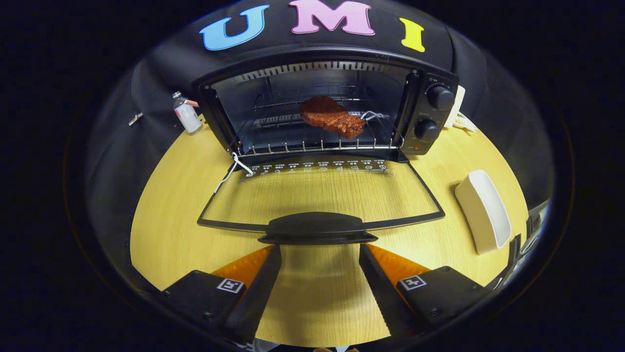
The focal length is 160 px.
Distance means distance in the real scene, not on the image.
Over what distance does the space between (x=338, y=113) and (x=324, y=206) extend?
0.443 ft

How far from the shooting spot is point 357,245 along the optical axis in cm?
16.7

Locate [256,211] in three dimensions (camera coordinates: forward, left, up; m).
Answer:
(0.206, 0.084, -0.046)

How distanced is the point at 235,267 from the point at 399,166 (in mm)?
252

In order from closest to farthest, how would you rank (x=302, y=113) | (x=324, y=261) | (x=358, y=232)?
(x=358, y=232) → (x=324, y=261) → (x=302, y=113)

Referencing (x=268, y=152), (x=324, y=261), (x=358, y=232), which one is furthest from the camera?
(x=268, y=152)

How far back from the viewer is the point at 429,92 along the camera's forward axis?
123 millimetres

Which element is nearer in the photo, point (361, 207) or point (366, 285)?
point (366, 285)

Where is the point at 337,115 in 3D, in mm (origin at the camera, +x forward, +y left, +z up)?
(179, -24, 93)

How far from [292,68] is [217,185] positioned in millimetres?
239

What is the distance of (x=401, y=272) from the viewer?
82mm

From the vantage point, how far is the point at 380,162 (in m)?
0.231

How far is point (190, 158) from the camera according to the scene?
1.011 ft

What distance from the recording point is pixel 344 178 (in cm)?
22.3

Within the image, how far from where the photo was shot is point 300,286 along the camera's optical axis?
5.70 inches

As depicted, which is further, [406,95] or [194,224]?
[194,224]

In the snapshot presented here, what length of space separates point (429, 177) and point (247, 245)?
29.9cm

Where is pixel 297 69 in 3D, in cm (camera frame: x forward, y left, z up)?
(12.2, 2.0, 13.2)

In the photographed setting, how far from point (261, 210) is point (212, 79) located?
20.3cm

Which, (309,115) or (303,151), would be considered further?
(303,151)

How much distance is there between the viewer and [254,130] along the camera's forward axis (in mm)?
254

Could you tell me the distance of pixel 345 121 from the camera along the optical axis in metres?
0.171

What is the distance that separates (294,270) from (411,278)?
0.134 meters
